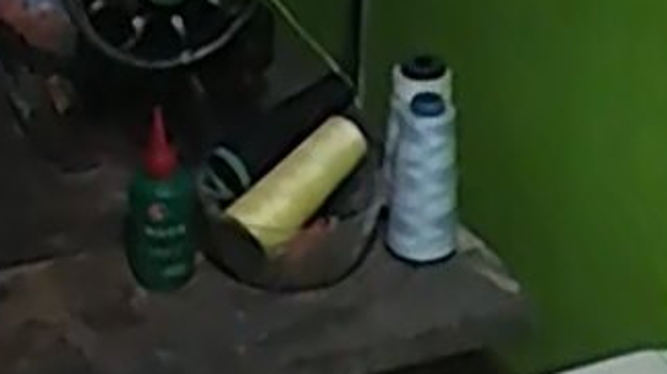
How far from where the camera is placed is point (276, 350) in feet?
3.230

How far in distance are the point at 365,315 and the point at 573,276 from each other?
13.9cm

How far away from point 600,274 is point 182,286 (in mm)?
269

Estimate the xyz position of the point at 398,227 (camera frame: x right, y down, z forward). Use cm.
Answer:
(4.4, 2.7, 105.9)

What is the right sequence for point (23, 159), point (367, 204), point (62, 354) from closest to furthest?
point (62, 354)
point (367, 204)
point (23, 159)

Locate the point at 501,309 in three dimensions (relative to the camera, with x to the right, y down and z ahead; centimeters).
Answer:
(10.8, 7.9, 101.7)

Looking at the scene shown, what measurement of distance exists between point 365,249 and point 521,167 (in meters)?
0.129

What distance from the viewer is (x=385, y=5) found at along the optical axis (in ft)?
4.031

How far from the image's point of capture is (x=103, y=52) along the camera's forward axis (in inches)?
42.41

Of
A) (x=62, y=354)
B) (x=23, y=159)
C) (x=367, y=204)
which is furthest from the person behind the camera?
(x=23, y=159)

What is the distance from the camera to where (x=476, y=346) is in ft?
3.317

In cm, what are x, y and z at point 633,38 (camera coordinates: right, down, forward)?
(18.8, -9.4, 99.3)

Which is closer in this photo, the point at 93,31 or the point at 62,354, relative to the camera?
the point at 62,354

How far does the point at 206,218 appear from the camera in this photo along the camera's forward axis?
1049 mm

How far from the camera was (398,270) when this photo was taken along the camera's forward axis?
3.466 feet

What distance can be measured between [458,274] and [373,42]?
0.281m

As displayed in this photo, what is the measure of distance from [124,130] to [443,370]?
12.28 inches

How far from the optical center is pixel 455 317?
1013mm

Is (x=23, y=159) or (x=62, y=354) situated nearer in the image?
(x=62, y=354)

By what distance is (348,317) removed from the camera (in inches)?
39.99

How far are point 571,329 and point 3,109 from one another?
482 mm

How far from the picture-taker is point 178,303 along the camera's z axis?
3.262ft
